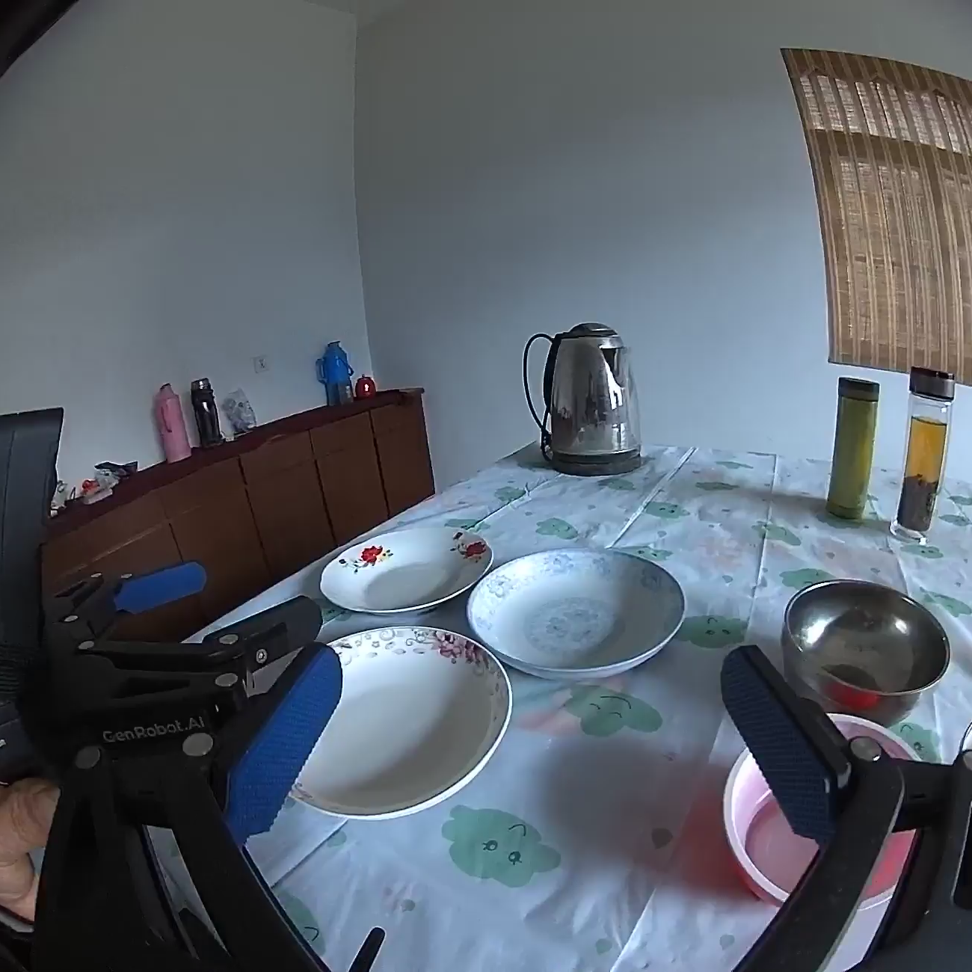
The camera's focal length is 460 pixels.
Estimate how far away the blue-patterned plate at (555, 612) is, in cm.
36.4
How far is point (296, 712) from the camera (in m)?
0.09
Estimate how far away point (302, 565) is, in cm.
204.2
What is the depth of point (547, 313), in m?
2.03
